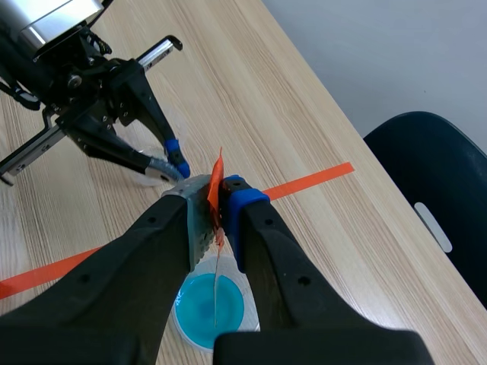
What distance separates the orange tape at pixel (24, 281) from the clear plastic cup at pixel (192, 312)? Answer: approx 19.7 cm
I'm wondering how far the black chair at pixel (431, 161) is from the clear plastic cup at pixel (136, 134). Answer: About 54.2 cm apart.
